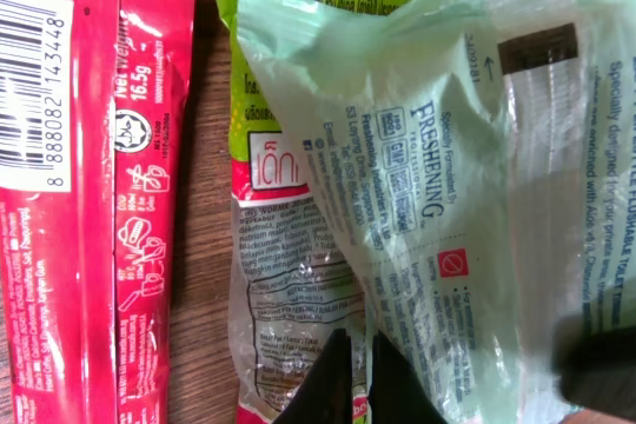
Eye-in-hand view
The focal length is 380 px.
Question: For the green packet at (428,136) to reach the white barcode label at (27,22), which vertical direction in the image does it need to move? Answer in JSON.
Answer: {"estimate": "up"}

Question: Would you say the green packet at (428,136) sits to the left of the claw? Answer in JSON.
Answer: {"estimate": false}

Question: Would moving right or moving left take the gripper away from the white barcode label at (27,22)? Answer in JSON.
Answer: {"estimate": "right"}

